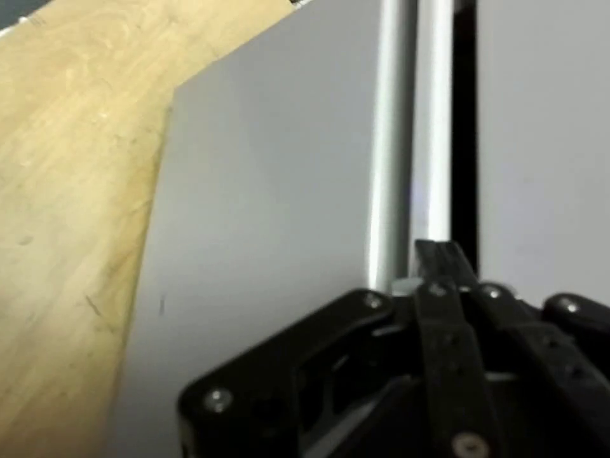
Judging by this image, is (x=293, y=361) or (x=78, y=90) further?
(x=78, y=90)

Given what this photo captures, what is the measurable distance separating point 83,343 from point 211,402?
38.0 centimetres

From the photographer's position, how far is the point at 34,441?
1.261 ft

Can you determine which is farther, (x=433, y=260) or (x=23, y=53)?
(x=23, y=53)

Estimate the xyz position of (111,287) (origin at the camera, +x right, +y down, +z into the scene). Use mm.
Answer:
(-174, 53, 438)

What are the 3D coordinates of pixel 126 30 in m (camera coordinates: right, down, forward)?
(-0.177, -0.199, 0.484)

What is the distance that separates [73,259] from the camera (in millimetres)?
421

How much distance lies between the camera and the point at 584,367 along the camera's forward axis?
0.091 meters

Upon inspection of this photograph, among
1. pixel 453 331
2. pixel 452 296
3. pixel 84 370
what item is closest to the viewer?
pixel 453 331

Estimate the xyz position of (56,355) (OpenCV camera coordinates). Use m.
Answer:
(-0.204, 0.105, 0.403)

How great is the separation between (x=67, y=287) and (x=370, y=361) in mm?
367

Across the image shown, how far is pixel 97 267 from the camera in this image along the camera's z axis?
434 mm

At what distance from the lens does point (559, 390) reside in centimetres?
8.5

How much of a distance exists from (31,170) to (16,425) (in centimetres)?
20.3

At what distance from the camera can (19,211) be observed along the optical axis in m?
0.401

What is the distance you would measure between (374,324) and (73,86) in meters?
0.428

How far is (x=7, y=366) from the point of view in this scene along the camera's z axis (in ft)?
1.251

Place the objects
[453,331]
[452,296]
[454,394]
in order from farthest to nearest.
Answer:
[452,296]
[453,331]
[454,394]

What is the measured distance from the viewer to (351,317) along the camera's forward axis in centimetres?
11.1

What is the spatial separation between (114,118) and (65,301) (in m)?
0.175

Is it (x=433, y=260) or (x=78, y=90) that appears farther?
(x=78, y=90)

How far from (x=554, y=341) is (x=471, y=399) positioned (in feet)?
0.104

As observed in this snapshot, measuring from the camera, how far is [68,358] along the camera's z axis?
1.339ft
